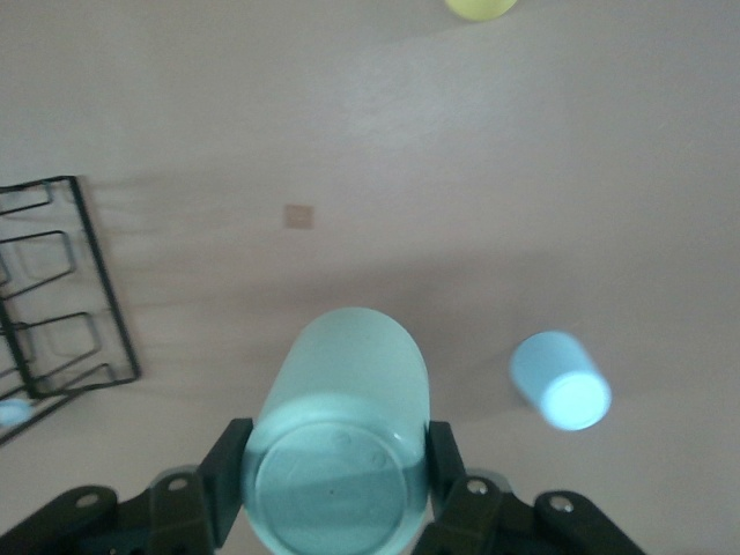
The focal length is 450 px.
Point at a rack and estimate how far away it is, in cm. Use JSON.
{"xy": [67, 347], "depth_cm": 49.5}
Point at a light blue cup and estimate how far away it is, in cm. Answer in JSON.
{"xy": [335, 465], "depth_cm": 12.7}
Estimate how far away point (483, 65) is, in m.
0.410
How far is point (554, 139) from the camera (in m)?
0.420
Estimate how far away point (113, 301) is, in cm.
47.9
